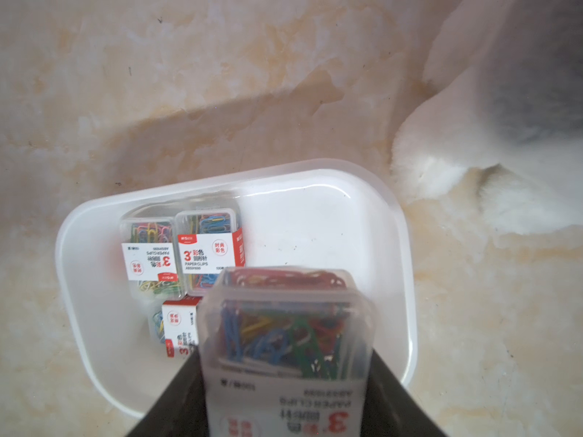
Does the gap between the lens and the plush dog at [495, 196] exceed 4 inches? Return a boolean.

true

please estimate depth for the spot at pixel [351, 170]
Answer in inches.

5.6 inches

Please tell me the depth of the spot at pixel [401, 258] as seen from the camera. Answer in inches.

5.9 inches

